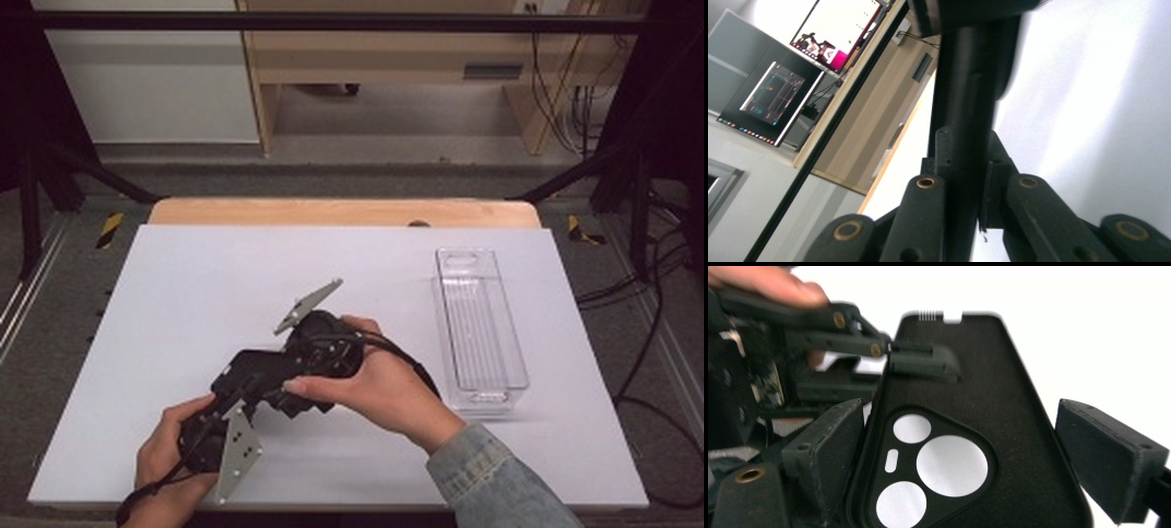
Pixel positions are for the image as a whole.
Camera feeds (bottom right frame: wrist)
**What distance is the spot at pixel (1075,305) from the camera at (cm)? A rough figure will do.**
26 centimeters

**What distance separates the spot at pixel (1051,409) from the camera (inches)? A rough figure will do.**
9 inches

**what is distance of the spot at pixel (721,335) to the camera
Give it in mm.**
109 millimeters

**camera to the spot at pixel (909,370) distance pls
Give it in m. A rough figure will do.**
0.13 meters

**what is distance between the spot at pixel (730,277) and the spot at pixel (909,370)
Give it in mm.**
88 millimeters

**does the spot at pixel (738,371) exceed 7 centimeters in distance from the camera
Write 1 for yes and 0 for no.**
1

